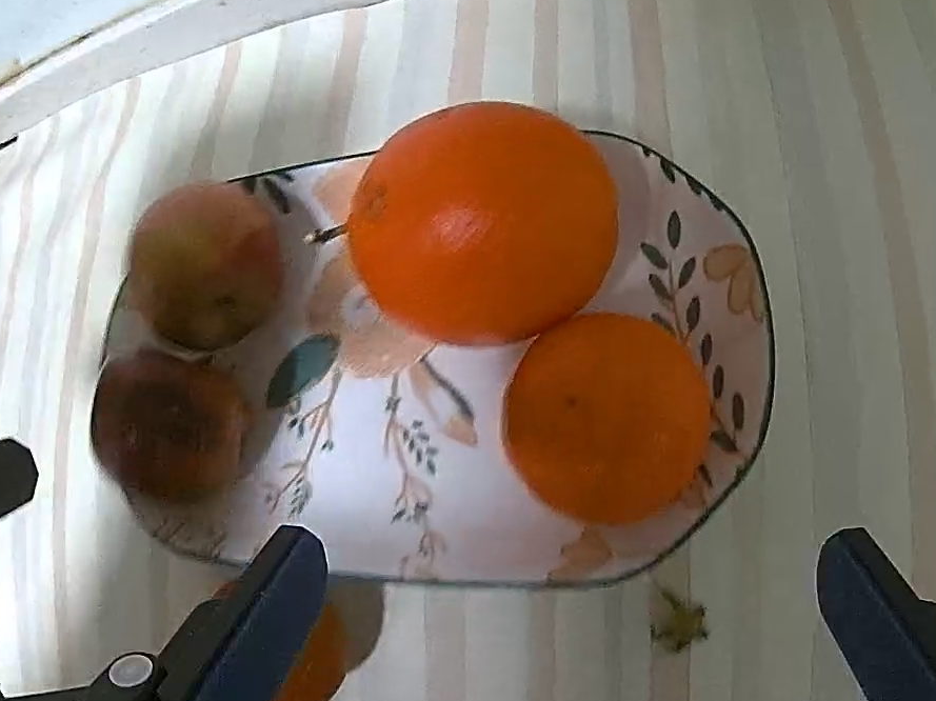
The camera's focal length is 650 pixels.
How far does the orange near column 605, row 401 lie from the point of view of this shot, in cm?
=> 17.4
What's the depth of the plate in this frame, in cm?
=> 23.4
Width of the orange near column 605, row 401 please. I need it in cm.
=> 5.8
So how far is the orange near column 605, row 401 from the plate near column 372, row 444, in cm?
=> 10.4
